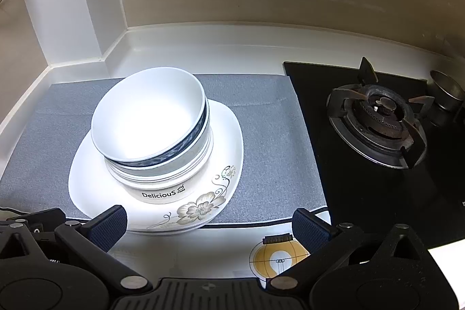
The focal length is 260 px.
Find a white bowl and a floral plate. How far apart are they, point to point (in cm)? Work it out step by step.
White bowl: at (154, 108), depth: about 24.9 cm
Floral plate: at (93, 190), depth: about 26.0 cm
Offset across the image: about 11.4 cm
Depth offset = 26.0 - 24.9 = 1.1 cm
Distance = sqrt(offset across the image^2 + depth offset^2) = sqrt(11.4^2 + 1.1^2) = 11.5 cm
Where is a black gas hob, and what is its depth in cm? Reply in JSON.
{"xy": [419, 181], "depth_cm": 28.6}
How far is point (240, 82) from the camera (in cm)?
44.7
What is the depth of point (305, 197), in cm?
28.0
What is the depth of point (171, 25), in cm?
54.6
